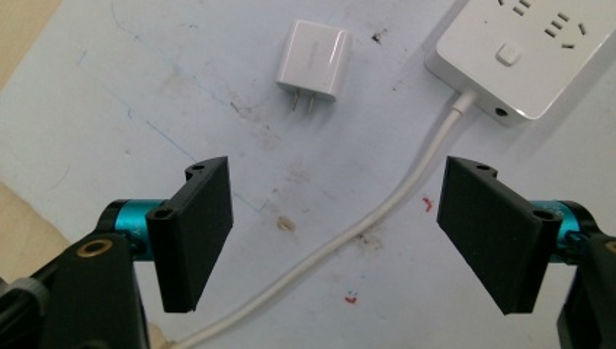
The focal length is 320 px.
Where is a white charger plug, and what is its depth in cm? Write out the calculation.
Pixel: (314, 60)
Edge pixels: (282, 61), (343, 75)
Size in the image = sqrt((343 - 282)^2 + (75 - 61)^2) = 63 px
True size: about 4.5 cm
Depth = focal length * true size / size in the image = 320 * 4.5 / 63 = 22.9 cm
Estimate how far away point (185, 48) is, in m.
0.266
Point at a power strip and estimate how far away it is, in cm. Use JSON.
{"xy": [538, 50], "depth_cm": 20.8}
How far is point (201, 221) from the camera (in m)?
0.085
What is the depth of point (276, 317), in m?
0.251
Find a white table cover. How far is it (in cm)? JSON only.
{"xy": [130, 87], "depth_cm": 27.1}
